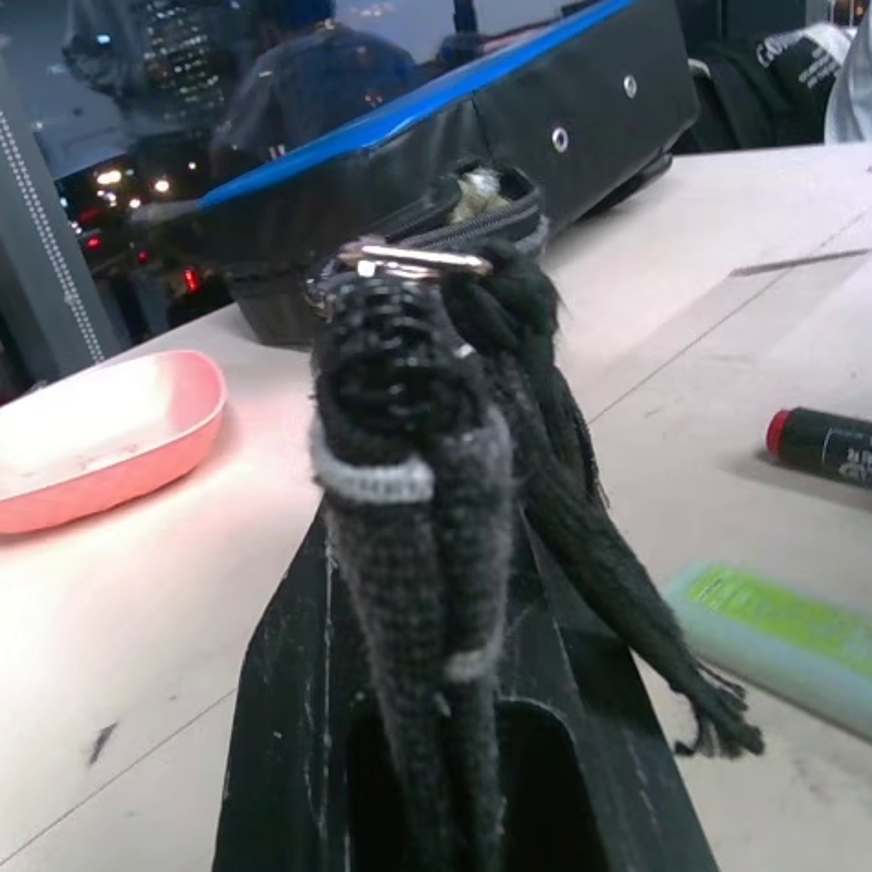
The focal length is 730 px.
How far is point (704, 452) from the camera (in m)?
0.263
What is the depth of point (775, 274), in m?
0.393
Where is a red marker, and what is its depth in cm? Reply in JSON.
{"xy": [850, 450], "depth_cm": 22.3}
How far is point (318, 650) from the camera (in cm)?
6.6
